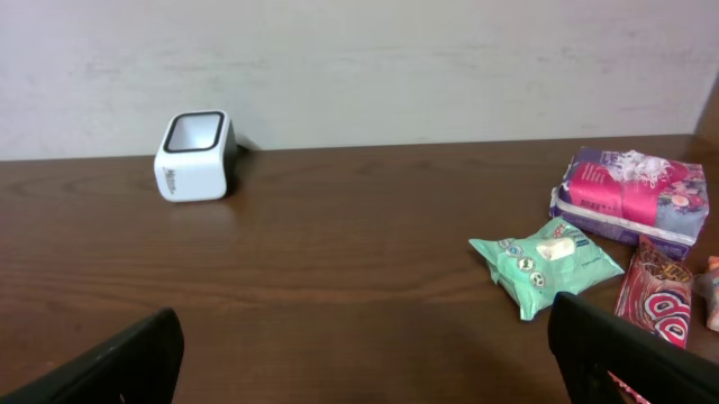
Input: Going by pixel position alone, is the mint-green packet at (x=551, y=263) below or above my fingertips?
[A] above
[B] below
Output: [A]
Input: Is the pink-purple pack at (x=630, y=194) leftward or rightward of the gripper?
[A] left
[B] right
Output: [B]
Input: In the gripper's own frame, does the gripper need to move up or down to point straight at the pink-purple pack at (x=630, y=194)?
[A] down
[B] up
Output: [A]
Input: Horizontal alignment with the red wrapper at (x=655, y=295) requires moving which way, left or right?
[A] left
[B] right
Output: [B]
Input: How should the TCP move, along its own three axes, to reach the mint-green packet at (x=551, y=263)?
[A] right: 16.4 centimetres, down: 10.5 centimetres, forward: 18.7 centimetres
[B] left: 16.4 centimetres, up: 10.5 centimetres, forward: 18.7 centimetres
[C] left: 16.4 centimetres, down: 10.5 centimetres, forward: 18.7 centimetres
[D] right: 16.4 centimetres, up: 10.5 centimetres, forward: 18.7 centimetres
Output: [A]
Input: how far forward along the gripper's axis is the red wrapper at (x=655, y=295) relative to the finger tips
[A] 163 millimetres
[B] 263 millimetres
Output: [A]
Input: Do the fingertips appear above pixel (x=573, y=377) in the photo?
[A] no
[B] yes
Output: [B]
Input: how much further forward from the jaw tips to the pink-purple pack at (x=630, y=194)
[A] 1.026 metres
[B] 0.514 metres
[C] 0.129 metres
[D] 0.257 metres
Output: [D]
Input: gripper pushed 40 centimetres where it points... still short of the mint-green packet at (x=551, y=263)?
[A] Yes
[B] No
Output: [B]
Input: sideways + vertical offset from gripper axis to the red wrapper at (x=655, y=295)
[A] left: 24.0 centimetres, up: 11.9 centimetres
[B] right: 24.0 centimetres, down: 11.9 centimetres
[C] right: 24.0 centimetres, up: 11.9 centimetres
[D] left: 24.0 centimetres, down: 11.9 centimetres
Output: [B]
